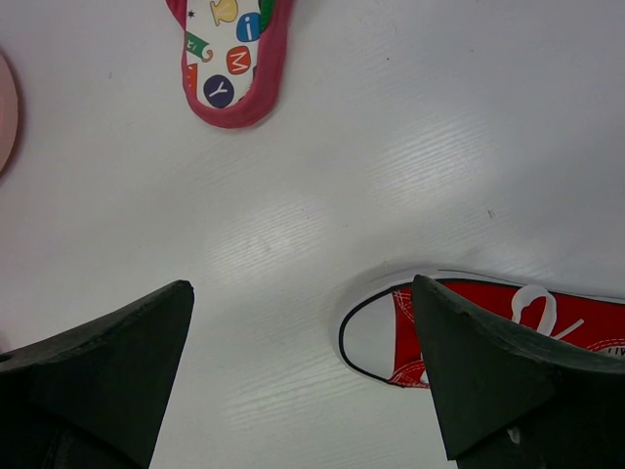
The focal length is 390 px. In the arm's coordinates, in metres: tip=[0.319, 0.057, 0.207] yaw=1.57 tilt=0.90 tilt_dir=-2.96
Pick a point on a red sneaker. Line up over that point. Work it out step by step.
Red sneaker: at (378, 346)
Going straight down, the gripper lands at: (356, 260)
Gap right in the picture: about 0.020 m
Gap up in the picture: about -0.060 m
Picture right, in the arm's axes = (cos(yaw), sin(yaw)) = (cos(1.57), sin(1.57)) = (0.001, 1.000)
Picture up, in the arm's axes = (-sin(yaw), cos(yaw)) = (-1.000, 0.001)
Move = gap right * picture right + gap up * picture up = 0.020 * (0.001, 1.000) + (-0.060) * (-1.000, 0.001) = (0.060, 0.020) m
New position = tip + move = (0.319, 0.057) + (0.060, 0.020) = (0.379, 0.077) m
Distance to move = sqrt(0.060^2 + 0.020^2) = 0.063 m
Lined up before the move (within 0.02 m)? 0.063 >= 0.02, so no
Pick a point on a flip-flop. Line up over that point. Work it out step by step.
Flip-flop: at (235, 38)
Going straight down, the gripper lands at: (356, 260)
Gap right in the picture: about -0.086 m
Gap up in the picture: about 0.175 m
Picture right, in the arm's axes = (cos(yaw), sin(yaw)) = (cos(1.57), sin(1.57)) = (0.001, 1.000)
Picture up, in the arm's axes = (-sin(yaw), cos(yaw)) = (-1.000, 0.001)
Move = gap right * picture right + gap up * picture up = -0.086 * (0.001, 1.000) + 0.175 * (-1.000, 0.001) = (-0.175, -0.086) m
New position = tip + move = (0.319, 0.057) + (-0.175, -0.086) = (0.144, -0.029) m
Distance to move = sqrt((-0.175)^2 + (-0.086)^2) = 0.195 m
Lined up before the move (within 0.02 m)? 0.195 >= 0.02, so no
